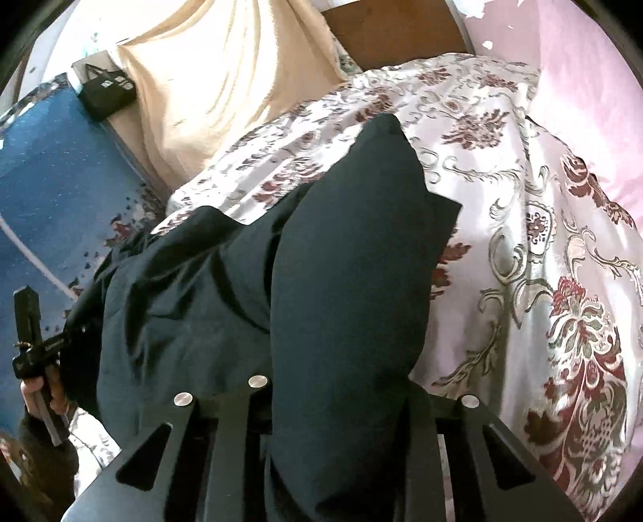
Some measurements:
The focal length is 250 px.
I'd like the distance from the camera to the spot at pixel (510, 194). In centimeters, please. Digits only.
21.3

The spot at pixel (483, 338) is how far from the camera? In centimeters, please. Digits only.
16.1

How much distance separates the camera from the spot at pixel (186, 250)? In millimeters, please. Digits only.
209

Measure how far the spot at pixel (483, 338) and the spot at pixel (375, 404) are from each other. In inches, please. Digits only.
5.7

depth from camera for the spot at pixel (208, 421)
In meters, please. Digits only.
0.061

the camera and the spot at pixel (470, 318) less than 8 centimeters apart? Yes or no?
no

